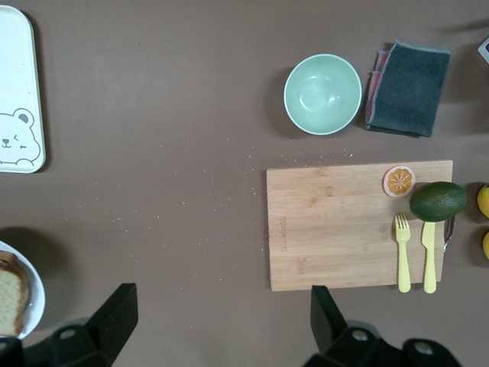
Is the green avocado near (435, 202) positioned less than 25 centimetres from the arm's fingertips? Return a boolean.
Answer: false
